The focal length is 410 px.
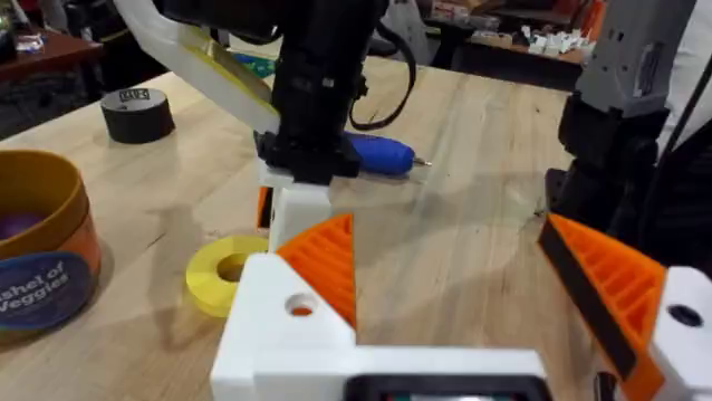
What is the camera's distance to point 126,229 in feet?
1.381

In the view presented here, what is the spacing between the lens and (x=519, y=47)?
5.272ft

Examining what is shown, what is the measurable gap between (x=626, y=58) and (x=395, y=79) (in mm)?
553

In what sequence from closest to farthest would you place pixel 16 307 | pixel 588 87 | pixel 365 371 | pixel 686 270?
1. pixel 365 371
2. pixel 686 270
3. pixel 16 307
4. pixel 588 87

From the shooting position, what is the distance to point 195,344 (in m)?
0.317

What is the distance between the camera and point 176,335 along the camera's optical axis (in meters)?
0.322

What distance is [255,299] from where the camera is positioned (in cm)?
13.1

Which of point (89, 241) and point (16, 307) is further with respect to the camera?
point (89, 241)

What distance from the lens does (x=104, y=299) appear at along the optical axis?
0.346m

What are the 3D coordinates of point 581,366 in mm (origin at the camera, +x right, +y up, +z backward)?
(183, -135, -329)

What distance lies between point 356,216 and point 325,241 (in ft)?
0.979

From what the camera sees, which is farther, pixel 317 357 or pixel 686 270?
pixel 686 270

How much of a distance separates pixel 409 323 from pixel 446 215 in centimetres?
17.0

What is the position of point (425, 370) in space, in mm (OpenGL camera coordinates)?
(17, -41, -99)

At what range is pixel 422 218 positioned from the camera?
1.548ft

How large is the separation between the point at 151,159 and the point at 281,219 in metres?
0.334

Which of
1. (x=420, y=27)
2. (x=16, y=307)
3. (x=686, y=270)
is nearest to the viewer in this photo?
(x=686, y=270)

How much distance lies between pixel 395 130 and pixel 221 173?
28.6 centimetres

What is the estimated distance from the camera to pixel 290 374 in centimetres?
10.1

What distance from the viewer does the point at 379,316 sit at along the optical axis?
353 mm

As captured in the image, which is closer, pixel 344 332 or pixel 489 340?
pixel 344 332

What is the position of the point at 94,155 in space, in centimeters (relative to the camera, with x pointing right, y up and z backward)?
(-34.4, 5.9, -53.2)

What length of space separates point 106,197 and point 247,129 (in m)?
0.228
